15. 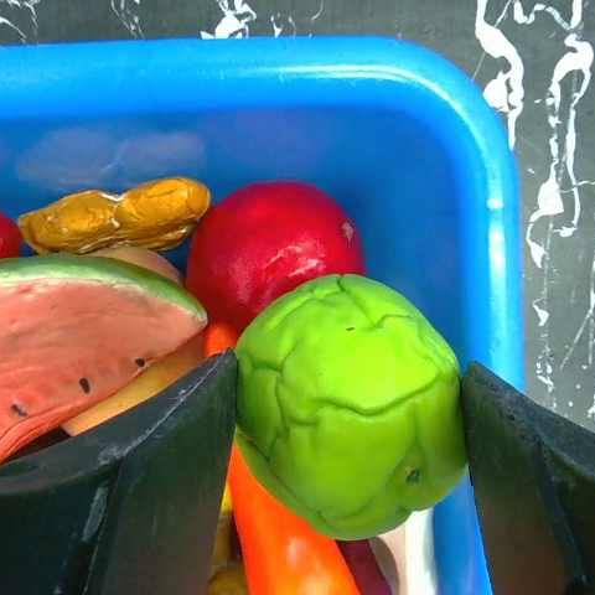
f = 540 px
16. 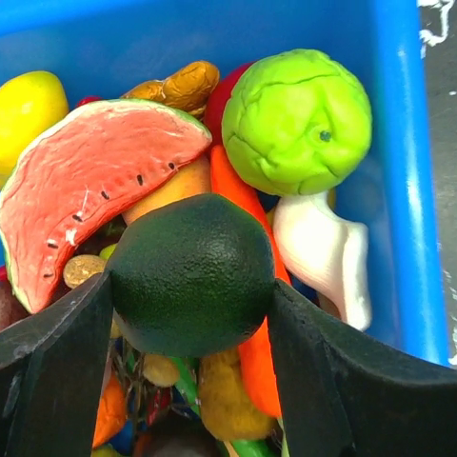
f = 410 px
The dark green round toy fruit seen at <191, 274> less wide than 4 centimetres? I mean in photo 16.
no
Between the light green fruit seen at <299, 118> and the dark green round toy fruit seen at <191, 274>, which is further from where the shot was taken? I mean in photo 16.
Comparing how far the dark green round toy fruit seen at <191, 274> and the light green fruit seen at <299, 118> are from the camera, the farther is the light green fruit.
